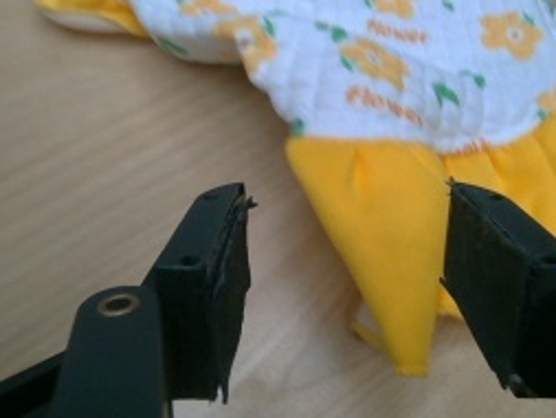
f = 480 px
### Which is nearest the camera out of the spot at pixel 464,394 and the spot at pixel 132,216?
The spot at pixel 464,394

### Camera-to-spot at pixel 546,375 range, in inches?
2.9 in

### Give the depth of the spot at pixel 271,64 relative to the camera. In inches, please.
7.0 in

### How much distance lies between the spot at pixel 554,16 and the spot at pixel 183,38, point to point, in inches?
7.2 in

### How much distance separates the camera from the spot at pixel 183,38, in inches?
8.5 in

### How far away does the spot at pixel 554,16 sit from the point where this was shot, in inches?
9.0 in

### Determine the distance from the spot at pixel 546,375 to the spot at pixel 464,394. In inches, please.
3.3 in

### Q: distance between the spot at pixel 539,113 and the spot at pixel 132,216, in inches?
6.9 in

